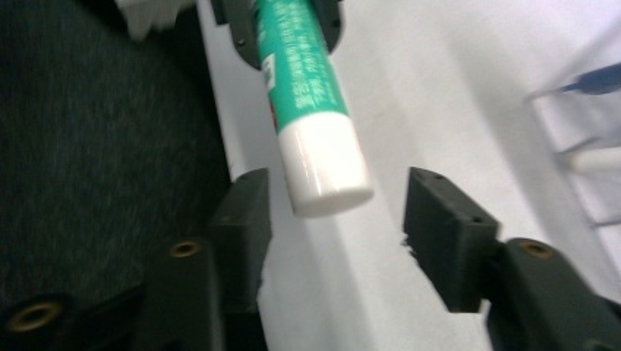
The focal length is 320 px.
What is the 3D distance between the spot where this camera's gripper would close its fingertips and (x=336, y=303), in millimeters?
87

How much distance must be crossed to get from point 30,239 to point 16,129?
7.3 centimetres

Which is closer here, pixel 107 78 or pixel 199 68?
pixel 107 78

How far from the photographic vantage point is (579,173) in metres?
0.179

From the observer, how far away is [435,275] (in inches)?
3.22

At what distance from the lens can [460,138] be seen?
0.634 ft

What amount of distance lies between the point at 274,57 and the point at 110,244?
14.4 centimetres

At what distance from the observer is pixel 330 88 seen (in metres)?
0.103

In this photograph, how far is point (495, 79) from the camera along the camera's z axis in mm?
203

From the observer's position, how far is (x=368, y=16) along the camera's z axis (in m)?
0.222

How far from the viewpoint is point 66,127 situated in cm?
20.1

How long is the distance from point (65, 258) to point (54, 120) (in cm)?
8.9

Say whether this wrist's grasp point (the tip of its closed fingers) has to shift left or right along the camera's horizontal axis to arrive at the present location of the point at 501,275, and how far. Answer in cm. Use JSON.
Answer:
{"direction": "right", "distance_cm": 3.1}

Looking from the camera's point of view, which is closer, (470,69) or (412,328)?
(412,328)

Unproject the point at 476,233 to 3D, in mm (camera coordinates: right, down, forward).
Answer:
(37, 13, 70)

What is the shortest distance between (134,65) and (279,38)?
160 millimetres

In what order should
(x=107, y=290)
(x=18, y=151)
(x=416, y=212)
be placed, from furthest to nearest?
(x=18, y=151) > (x=107, y=290) > (x=416, y=212)

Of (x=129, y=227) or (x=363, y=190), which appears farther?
(x=129, y=227)

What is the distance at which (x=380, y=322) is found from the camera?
168 millimetres

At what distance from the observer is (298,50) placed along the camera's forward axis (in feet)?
0.353

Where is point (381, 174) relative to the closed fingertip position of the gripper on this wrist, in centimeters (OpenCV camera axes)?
(3.4, -0.7, 7.8)

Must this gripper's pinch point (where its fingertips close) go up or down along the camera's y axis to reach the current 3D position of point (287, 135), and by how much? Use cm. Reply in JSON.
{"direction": "up", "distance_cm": 1.9}

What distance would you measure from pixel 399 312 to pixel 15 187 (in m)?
0.241

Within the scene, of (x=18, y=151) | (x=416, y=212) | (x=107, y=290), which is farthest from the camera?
(x=18, y=151)

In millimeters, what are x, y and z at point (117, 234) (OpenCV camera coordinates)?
(-108, 34, 178)

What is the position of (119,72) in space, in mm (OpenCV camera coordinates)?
(-130, -70, 216)
